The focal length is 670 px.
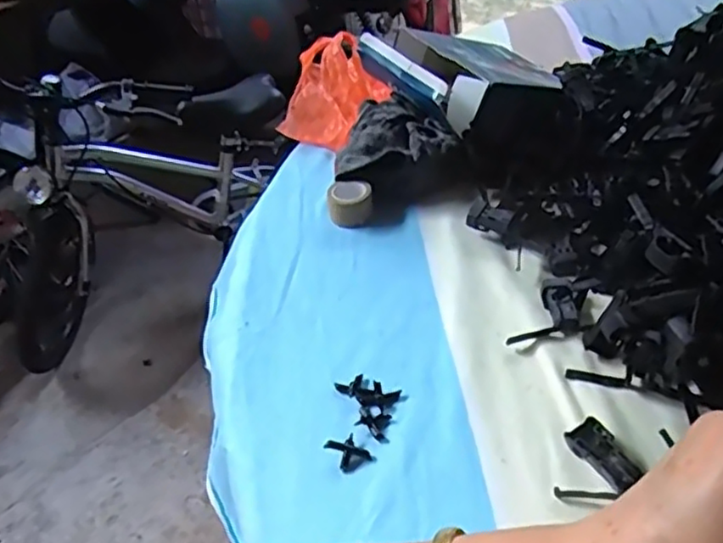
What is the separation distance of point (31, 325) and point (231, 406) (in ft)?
4.40

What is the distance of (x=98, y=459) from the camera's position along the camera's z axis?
147.2 centimetres

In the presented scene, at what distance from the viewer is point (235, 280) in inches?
21.29

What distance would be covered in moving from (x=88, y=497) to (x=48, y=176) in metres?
0.68

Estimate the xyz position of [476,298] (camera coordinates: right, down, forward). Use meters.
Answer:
(0.083, 0.019, 0.482)

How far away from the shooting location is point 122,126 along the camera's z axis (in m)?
2.72

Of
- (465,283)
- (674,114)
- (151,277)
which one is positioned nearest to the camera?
(465,283)

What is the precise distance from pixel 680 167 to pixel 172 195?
1.36 m

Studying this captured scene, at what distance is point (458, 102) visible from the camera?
564 mm

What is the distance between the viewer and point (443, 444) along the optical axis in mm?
391

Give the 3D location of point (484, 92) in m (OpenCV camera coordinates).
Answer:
(0.100, -0.147, 0.545)

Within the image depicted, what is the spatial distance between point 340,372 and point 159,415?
119.5 cm

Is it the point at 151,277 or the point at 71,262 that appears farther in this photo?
the point at 151,277

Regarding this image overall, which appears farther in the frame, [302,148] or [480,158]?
[302,148]

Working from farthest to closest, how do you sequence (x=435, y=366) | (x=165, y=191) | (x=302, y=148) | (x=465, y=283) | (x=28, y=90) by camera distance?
(x=165, y=191) → (x=28, y=90) → (x=302, y=148) → (x=465, y=283) → (x=435, y=366)

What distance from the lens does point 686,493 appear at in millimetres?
206

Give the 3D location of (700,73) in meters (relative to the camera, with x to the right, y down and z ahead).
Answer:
(0.280, -0.164, 0.552)

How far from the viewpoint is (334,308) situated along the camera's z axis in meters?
0.49

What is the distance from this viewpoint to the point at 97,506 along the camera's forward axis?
4.505 feet

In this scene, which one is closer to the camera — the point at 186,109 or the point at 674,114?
the point at 674,114

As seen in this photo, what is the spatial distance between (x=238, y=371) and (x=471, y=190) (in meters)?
0.25

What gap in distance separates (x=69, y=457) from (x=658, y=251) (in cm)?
144.3

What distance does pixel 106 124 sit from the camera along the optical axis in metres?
2.73
